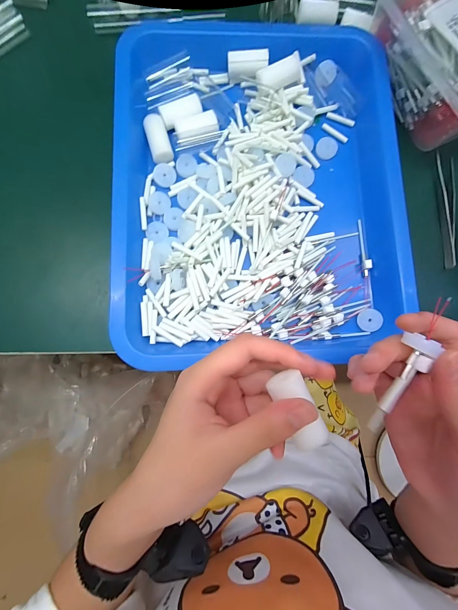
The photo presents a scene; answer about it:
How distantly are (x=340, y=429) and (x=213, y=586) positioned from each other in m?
0.26

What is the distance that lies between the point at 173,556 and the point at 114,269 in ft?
0.78

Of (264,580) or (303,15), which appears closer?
(264,580)

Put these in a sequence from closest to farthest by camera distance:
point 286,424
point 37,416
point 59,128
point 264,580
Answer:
point 286,424 → point 264,580 → point 59,128 → point 37,416

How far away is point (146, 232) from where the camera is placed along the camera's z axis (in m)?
0.25

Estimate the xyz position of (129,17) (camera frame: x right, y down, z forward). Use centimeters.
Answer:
(-11.0, -31.7, 28.9)

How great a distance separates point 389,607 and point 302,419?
193mm

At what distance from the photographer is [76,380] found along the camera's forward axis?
29.15 inches

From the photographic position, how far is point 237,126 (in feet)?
0.89

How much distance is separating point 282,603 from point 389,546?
0.11 meters

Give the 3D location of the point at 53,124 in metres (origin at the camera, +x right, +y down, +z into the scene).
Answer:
(-0.369, -0.381, 0.552)

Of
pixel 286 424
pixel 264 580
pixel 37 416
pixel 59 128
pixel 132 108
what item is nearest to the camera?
pixel 286 424

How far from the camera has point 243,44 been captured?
0.29 meters

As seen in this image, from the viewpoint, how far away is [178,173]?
0.859ft

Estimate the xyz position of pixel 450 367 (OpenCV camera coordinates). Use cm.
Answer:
(11.5, 3.2, 13.6)

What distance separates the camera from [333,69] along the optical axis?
0.908 feet

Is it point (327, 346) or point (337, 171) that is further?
point (337, 171)

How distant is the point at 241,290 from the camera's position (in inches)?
9.67

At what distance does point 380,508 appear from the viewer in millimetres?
266

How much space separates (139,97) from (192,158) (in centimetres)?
7.5

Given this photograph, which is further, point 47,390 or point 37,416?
point 37,416

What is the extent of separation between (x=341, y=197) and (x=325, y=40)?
171 millimetres

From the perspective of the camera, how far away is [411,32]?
23.5 cm
